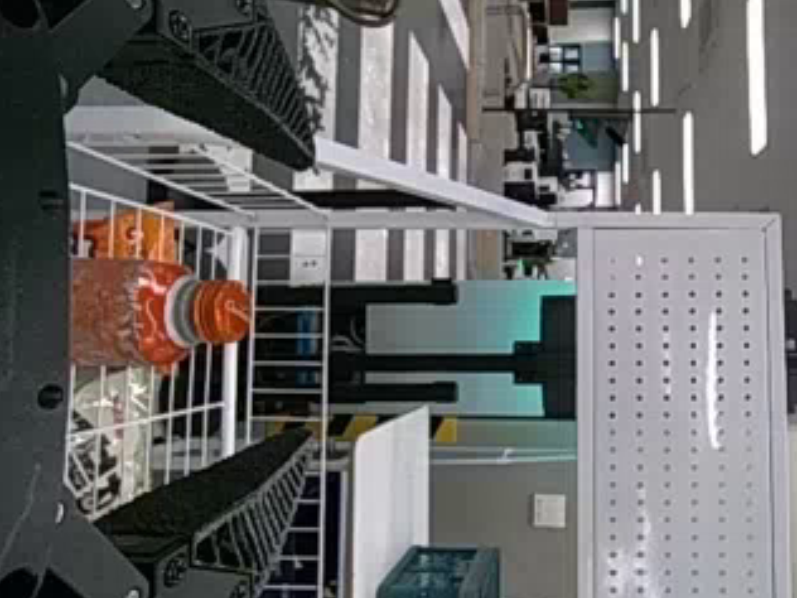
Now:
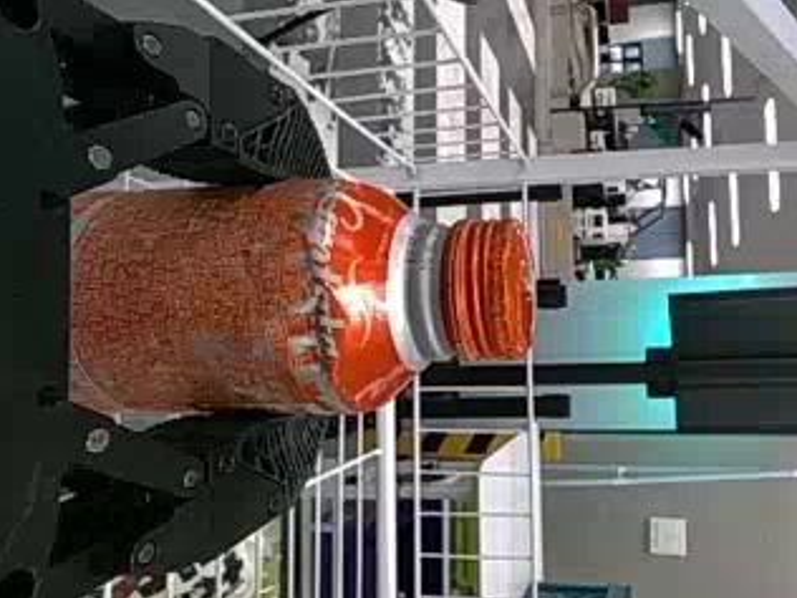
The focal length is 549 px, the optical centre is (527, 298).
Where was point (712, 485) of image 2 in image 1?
hidden
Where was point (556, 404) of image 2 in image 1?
[443, 391]
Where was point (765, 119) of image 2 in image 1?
[683, 130]
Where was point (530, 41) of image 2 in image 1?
[464, 40]
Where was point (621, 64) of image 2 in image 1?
[560, 64]
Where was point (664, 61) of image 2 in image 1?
[602, 65]
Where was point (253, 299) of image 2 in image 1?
[102, 314]
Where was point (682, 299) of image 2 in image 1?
[549, 300]
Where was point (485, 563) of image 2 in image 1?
[359, 521]
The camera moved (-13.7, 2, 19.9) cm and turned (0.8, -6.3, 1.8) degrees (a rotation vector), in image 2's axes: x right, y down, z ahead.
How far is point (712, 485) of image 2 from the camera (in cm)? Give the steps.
Match in image 1: hidden, so can't triangulate
Estimated depth: about 183.2 cm
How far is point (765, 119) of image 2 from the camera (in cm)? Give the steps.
Match in image 1: (683, 130)
Lens distortion: small
With the camera's turn undone = (683, 130) rotated by (-0.8, 6.3, -1.8) degrees = (744, 126)
Parallax in x = 744 - 765 = -21 px
Pixels from centre = 744 - 527 = 217 px
Depth = (focal length * move right - pixels from centre * move ahead) / parallax = (549 * (-13.7) - 217 * 19.9) / (-21) = (-7521.3 - 4318.3) / (-21) = -11839.6 / (-21) = 563.8 cm
